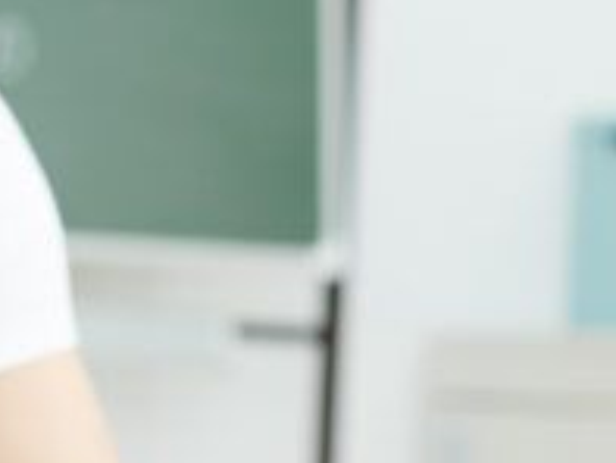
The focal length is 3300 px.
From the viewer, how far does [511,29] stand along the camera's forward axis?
375cm

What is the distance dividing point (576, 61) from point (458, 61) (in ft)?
0.50

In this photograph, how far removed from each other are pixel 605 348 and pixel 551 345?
0.10m

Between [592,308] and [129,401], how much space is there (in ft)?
1.79

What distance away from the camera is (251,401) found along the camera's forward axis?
362 centimetres

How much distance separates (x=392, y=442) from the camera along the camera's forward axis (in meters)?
3.73

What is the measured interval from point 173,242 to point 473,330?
0.51 metres

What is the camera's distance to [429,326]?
3748 mm

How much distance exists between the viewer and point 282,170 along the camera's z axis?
3.37 metres

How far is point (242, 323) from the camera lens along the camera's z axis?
142 inches

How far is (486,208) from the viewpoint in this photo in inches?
148

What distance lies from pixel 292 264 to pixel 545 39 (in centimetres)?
56

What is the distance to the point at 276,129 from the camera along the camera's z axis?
3.36m

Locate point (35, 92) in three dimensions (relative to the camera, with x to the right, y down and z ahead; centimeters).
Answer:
(-27, -14, 326)

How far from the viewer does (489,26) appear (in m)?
3.75

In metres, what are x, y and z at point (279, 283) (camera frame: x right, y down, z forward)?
(-0.03, 0.06, 3.63)

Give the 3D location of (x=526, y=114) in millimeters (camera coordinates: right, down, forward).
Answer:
(251, -134, 3773)

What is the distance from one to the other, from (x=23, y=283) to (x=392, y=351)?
6.35 ft
